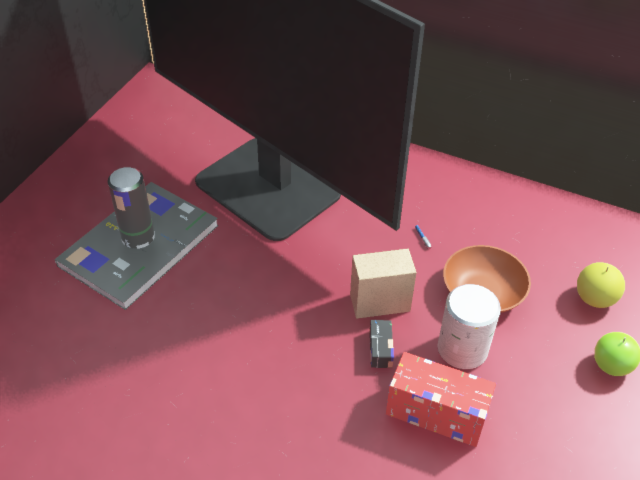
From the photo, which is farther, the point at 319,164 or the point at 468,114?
the point at 468,114

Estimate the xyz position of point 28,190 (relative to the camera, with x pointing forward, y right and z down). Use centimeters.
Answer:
(141.6, -50.5, -8.6)

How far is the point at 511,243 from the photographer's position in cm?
134.6

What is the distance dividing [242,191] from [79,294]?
1.067 ft

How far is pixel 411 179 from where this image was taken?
1448 millimetres

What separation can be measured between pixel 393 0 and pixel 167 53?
44.4 centimetres

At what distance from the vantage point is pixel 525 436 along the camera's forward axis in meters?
1.106

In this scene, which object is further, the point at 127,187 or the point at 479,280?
the point at 479,280

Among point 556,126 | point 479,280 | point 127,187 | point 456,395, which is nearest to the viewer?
point 456,395

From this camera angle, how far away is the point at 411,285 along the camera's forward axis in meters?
1.200

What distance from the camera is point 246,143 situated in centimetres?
149.2

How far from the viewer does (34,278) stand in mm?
1282

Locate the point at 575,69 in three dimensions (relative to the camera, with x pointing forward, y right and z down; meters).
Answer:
(1.478, 0.462, -0.308)

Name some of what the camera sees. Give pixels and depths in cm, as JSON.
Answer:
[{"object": "box", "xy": [439, 398], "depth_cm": 106.0}]

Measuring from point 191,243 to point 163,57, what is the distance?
0.348 metres

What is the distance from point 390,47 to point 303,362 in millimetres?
463

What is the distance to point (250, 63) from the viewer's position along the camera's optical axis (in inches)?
49.15

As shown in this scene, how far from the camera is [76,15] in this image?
1.416 metres
